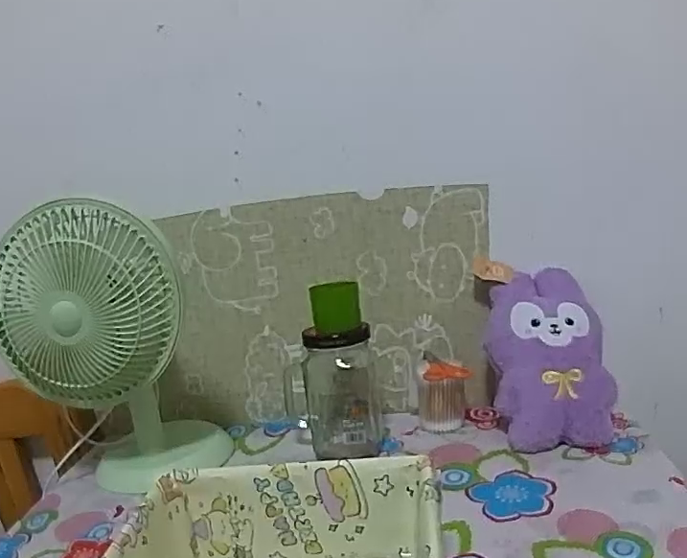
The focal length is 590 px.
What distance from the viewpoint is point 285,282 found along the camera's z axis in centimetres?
74.3

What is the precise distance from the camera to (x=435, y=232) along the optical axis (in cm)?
71.6

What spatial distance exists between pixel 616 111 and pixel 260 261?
0.485 meters

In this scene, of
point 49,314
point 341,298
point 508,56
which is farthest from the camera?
point 508,56

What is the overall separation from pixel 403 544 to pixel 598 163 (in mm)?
528

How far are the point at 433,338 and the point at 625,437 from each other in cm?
26.5

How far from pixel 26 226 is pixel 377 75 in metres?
0.427

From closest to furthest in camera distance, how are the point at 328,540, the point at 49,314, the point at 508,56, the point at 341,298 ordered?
the point at 328,540 → the point at 49,314 → the point at 341,298 → the point at 508,56

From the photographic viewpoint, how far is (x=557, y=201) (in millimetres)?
696

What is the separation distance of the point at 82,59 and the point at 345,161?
39.3 cm

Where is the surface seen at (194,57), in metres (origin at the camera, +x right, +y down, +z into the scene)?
(-0.190, -0.294, 0.710)

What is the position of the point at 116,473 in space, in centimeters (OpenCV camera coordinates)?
(-26.5, 20.8, 61.7)

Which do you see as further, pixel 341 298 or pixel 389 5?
pixel 389 5

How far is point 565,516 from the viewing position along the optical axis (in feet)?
1.467

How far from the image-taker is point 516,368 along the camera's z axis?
609mm

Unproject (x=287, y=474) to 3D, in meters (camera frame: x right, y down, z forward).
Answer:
(-0.040, 0.133, 0.392)

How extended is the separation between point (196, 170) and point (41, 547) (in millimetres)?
474

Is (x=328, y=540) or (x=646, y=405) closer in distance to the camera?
(x=328, y=540)

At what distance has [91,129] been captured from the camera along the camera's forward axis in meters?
0.733

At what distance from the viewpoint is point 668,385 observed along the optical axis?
2.321 feet

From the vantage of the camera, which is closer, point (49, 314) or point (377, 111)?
point (49, 314)

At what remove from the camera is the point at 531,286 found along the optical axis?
2.214ft

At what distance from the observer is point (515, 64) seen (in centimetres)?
67.8
